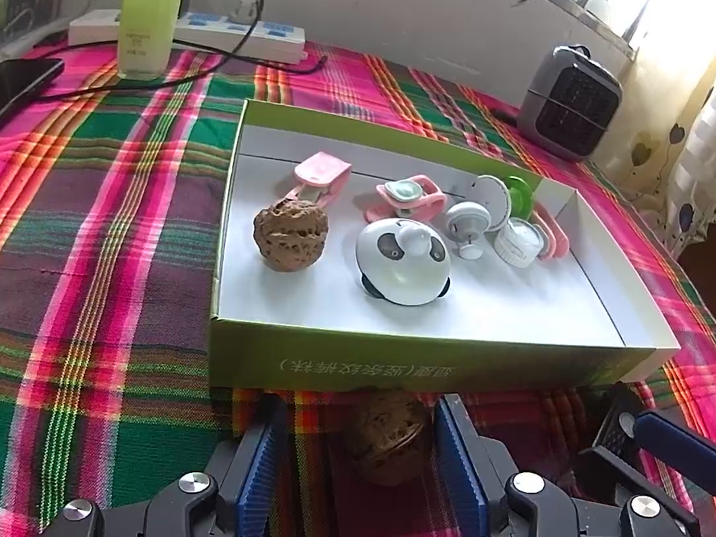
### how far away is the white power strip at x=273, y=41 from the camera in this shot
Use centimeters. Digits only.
33.2

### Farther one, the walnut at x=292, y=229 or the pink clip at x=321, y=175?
pink clip

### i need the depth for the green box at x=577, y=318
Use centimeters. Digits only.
22.0

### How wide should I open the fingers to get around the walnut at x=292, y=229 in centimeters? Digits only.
3.0

